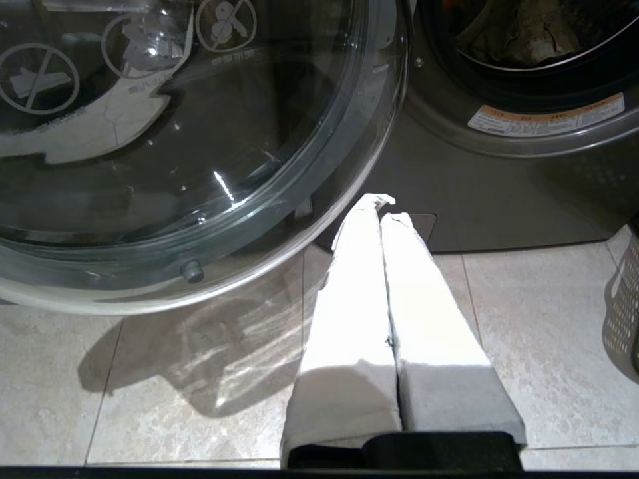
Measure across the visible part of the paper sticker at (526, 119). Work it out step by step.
True span ~ 24.4 cm
Edge pixels: (467, 125), (624, 111)
Span in the image = sqrt((624 - 467)**2 + (125 - 111)**2) = 158 px
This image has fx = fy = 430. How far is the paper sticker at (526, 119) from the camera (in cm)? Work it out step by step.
Distance = focal length * true span / span in the image = 430 * 24.4 / 158 = 66.4 cm
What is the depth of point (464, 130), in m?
0.65
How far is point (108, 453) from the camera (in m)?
0.69
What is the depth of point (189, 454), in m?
0.69
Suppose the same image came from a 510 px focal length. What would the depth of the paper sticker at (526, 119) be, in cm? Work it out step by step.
Distance = focal length * true span / span in the image = 510 * 24.4 / 158 = 78.8 cm
